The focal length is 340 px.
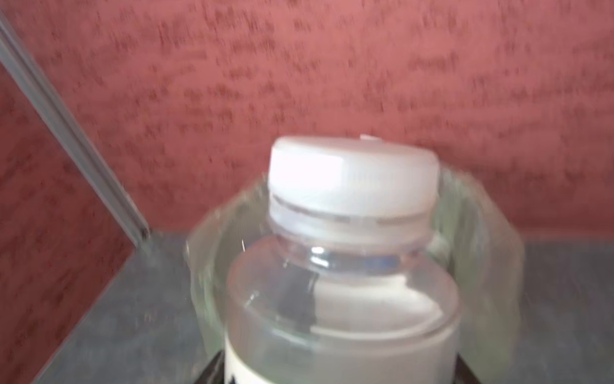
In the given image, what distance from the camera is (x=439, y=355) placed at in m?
0.071

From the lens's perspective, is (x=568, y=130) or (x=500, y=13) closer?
(x=500, y=13)

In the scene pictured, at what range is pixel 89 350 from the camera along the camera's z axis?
2.149 feet

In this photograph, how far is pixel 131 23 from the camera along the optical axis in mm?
545

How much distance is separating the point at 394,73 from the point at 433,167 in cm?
44.8

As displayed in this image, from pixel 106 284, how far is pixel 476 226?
86.2 cm

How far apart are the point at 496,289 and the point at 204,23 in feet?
1.649

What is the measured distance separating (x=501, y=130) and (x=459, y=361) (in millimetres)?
502

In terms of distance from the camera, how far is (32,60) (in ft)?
2.149

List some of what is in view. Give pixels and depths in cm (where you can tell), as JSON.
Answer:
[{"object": "upright clear bottle", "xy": [340, 323]}, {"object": "bin", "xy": [495, 278], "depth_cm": 24.3}]

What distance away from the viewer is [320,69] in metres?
0.507

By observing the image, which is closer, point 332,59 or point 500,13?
point 500,13

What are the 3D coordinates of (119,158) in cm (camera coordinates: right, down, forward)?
(-41.0, -7.1, 77.0)

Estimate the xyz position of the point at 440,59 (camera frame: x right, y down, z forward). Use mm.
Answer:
(187, -174, 450)

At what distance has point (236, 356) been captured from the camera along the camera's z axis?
7.5cm

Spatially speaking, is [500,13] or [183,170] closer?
[500,13]

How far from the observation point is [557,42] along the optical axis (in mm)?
400

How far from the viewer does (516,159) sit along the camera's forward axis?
514mm
